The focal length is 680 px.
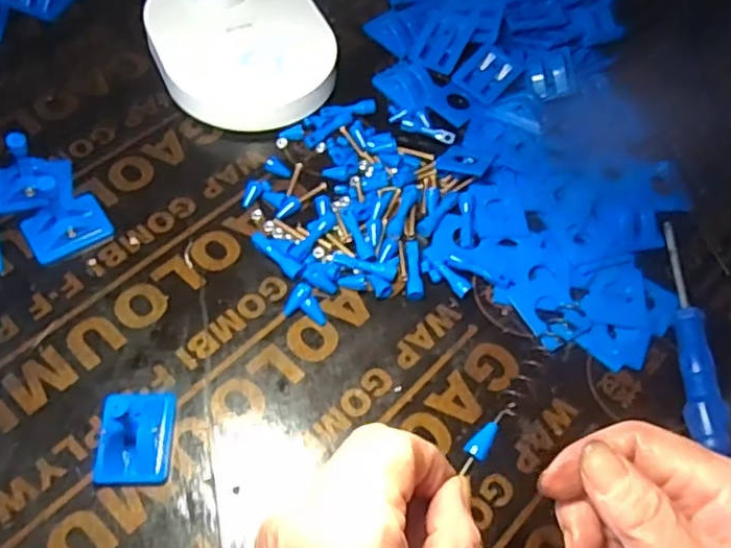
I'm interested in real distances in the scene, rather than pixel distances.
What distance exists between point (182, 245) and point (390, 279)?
0.12m

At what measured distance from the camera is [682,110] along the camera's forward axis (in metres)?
0.48

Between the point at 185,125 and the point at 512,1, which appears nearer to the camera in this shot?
the point at 185,125

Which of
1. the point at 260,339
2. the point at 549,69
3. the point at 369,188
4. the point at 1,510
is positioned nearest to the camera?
the point at 1,510

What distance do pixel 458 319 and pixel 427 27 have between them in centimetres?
24.6

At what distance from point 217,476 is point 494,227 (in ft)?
0.72

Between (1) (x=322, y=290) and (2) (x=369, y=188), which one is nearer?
(1) (x=322, y=290)

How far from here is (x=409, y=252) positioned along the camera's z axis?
1.345ft

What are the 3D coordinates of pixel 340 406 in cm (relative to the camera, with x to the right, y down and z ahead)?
(-1.3, 7.0, 35.7)

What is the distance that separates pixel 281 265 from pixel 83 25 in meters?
0.27

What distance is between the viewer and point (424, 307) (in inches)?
15.47

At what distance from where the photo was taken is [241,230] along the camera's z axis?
1.356ft

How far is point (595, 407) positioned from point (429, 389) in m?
0.09

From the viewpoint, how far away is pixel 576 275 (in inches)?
15.99

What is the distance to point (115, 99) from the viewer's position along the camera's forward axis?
467 mm

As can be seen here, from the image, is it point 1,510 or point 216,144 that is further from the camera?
point 216,144

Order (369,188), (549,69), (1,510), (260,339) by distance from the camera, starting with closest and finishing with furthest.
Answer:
1. (1,510)
2. (260,339)
3. (369,188)
4. (549,69)

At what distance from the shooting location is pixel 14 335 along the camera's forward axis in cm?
36.8

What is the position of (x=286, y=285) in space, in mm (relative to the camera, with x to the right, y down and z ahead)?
(-46, 7, 394)

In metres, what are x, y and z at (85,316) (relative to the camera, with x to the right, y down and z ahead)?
(-0.155, 0.024, 0.375)

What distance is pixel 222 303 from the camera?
1.265 ft

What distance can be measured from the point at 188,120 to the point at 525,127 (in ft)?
0.75

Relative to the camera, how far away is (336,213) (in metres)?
0.42
